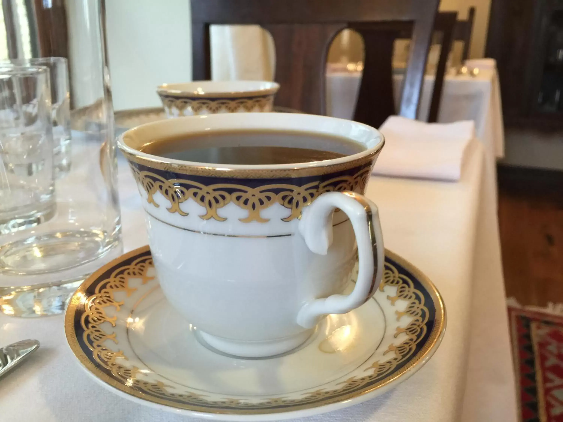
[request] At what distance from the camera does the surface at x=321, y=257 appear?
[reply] Its depth is about 257 millimeters.
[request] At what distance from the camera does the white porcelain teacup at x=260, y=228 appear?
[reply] Its depth is about 246 millimeters.
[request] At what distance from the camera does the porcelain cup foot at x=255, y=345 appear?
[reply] Its depth is about 267 millimeters.
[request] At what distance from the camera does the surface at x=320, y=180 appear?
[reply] Its depth is about 241 millimeters.
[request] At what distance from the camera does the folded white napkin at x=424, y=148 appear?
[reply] Its depth is about 524 millimeters.
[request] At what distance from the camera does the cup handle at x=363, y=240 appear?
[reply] Its depth is about 236 millimeters.
